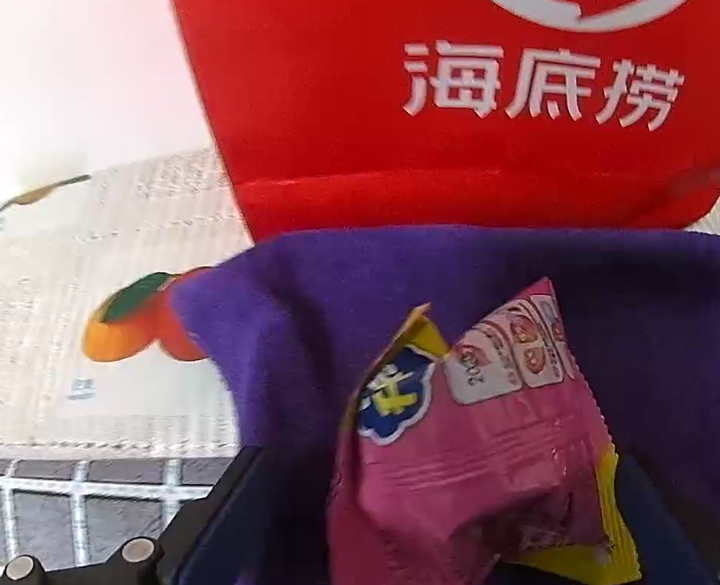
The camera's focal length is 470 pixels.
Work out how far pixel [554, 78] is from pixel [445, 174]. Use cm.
roughly 5.4 centimetres
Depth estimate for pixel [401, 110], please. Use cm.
roughly 14.5 centimetres
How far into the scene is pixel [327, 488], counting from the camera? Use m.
roughly 0.134 metres
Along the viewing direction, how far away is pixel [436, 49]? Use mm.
roughly 124 millimetres
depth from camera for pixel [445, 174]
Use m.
roughly 0.167 metres
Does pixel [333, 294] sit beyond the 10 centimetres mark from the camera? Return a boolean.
true
